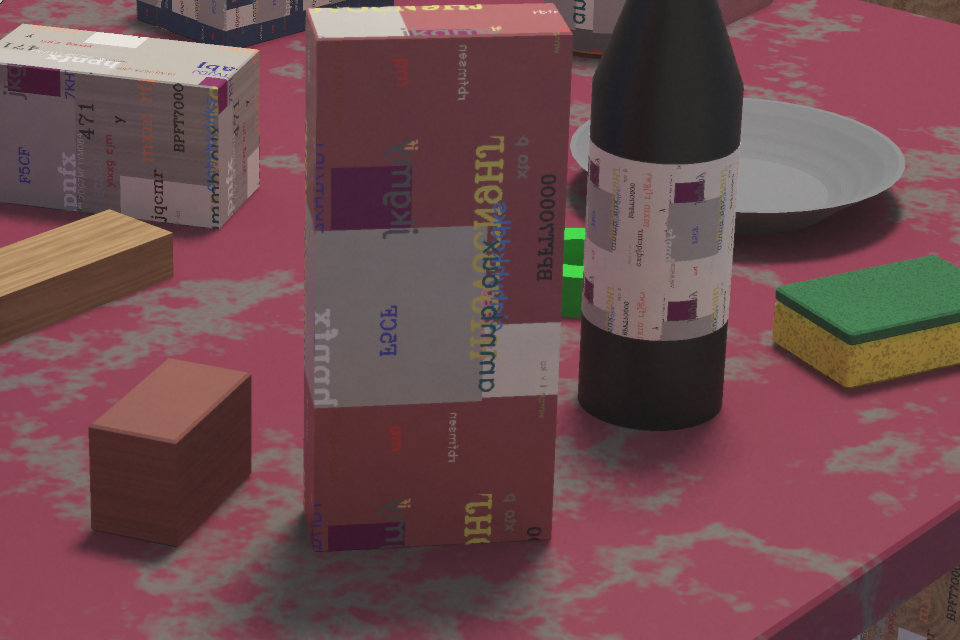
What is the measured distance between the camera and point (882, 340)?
47.72 inches

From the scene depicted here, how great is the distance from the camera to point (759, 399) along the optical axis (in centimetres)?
120.2

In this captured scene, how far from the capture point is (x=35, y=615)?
1020 mm

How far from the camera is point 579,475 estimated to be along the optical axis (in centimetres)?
113.3

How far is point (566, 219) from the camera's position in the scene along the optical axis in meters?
1.383

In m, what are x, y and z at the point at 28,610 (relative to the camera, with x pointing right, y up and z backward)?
(-0.160, -0.103, -1.023)

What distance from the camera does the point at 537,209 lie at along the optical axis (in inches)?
40.43

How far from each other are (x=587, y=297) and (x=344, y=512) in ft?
0.534

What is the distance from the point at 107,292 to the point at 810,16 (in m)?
0.573

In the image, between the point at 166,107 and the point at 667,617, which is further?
the point at 166,107

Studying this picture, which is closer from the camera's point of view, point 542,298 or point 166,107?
point 542,298

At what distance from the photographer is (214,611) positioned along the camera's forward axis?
1026mm

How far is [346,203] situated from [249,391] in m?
0.124

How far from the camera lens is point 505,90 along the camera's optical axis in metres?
1.007

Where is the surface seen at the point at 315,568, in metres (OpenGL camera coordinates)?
(-0.060, -0.091, -1.057)

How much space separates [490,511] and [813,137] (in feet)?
1.467

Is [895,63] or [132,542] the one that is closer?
[132,542]
